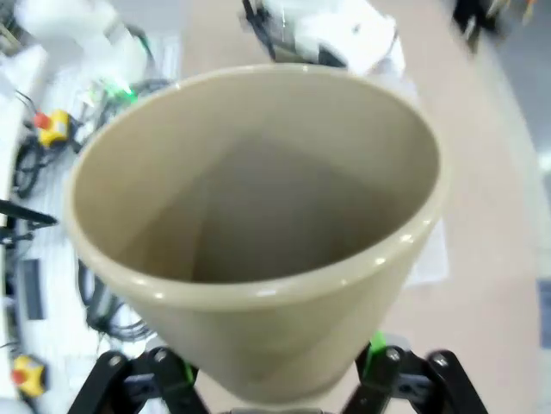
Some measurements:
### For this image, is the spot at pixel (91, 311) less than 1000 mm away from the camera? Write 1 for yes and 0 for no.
1

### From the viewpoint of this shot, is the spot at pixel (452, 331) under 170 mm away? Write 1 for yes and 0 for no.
0

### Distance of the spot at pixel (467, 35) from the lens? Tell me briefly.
Depth: 1439 mm.

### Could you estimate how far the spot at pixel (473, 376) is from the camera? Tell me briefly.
I'd estimate 379 mm.

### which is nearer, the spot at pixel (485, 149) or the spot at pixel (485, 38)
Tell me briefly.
The spot at pixel (485, 149) is in front.

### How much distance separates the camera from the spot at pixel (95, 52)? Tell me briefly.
Looks like 522 mm.

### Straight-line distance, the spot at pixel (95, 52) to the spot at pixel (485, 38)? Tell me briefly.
My estimate is 2112 mm.

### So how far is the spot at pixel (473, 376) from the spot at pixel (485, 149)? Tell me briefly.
375 mm or so.

